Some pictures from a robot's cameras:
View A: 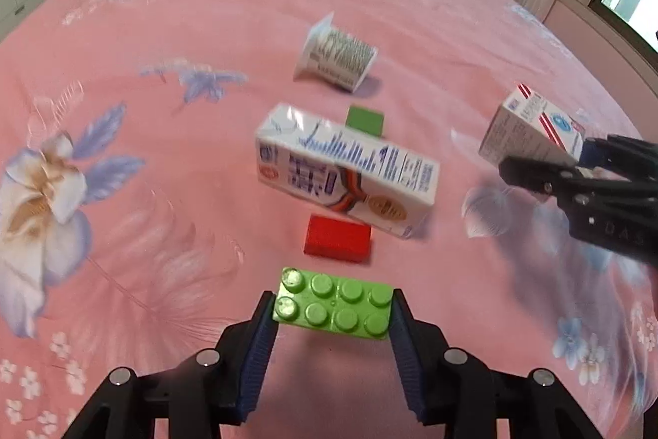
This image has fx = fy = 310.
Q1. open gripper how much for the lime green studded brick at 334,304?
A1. About 0.020 m

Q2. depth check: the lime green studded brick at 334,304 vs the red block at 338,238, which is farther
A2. The red block

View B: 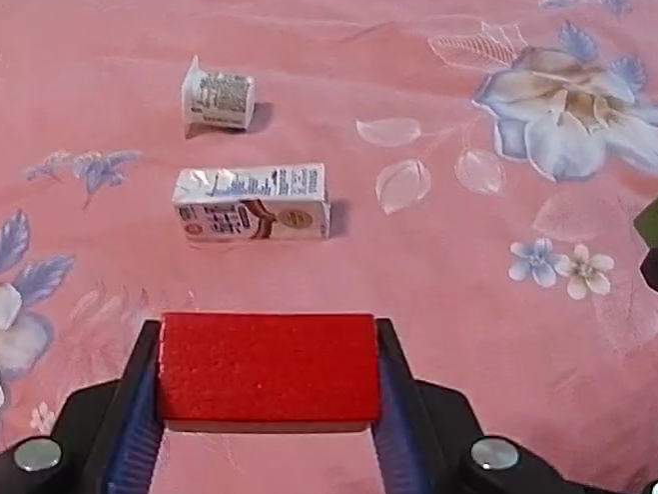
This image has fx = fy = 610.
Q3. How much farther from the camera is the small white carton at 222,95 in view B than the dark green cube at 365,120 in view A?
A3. 0.332 m

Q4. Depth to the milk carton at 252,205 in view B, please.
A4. About 0.470 m

